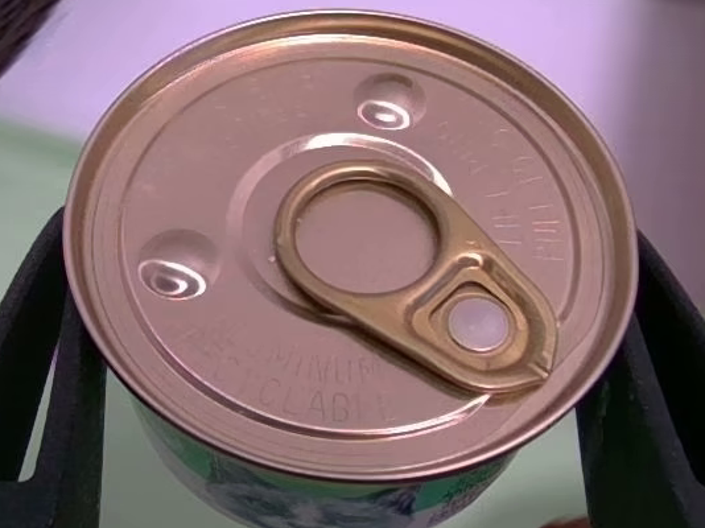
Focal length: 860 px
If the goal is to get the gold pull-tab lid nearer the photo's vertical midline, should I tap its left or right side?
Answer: right
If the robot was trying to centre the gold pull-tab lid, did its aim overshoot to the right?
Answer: no
